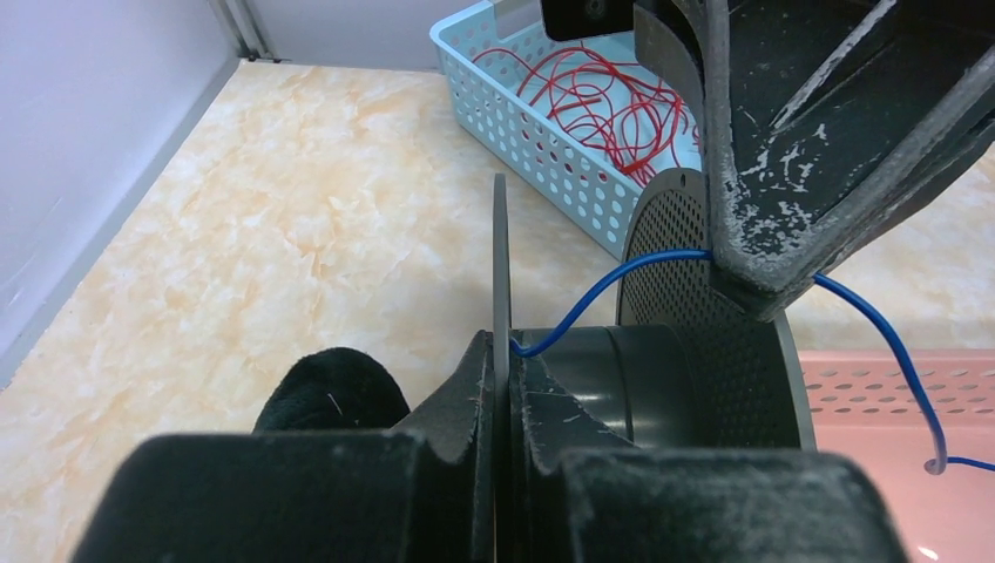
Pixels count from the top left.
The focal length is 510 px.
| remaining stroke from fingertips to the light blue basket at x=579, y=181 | 18.8 centimetres |
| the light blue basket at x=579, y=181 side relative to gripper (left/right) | right |
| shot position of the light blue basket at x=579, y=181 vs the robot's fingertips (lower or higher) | higher |
